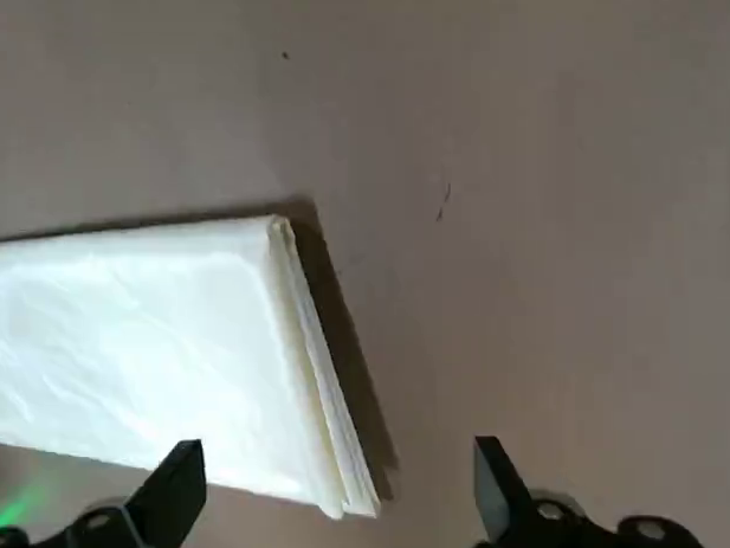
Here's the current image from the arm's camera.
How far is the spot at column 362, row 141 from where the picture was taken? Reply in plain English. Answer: Estimated at 21.6 centimeters.
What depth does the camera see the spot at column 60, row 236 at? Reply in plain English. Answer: It's roughly 33.1 centimeters from the lens.
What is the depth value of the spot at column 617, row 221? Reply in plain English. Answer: Somewhere near 19.3 centimeters.
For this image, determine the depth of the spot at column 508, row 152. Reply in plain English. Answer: About 19.5 centimeters.
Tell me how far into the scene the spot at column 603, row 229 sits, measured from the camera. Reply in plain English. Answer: About 19.6 centimeters from the camera.
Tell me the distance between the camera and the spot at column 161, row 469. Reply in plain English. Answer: The camera is 12.0 centimeters from the spot at column 161, row 469.
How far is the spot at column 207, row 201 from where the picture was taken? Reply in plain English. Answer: 26.9 centimeters or so.
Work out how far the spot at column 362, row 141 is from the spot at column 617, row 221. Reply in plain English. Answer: Close to 11.8 centimeters.
